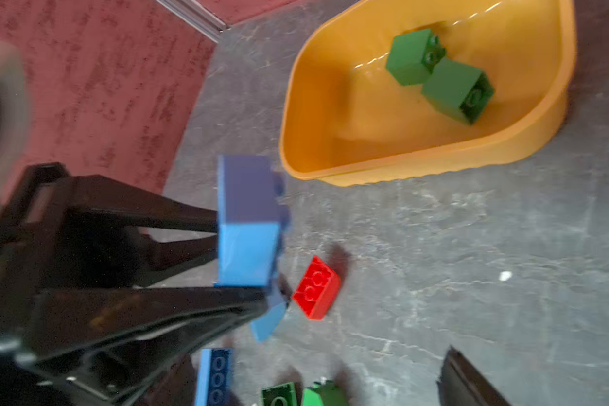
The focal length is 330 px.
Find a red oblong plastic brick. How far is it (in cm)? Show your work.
Location: (316, 291)
Edges: (305, 313), (329, 268)
Apparent size = sqrt((329 - 305)**2 + (313 - 268)**2) = 51 px
True size ~ 4.9 cm
Depth = focal length * true size / apparent size = 330 * 4.9 / 51 = 31.7 cm
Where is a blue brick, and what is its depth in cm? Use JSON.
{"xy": [213, 380], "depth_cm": 37.9}
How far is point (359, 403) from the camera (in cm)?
27.5
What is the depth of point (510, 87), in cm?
25.7
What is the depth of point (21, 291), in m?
0.111
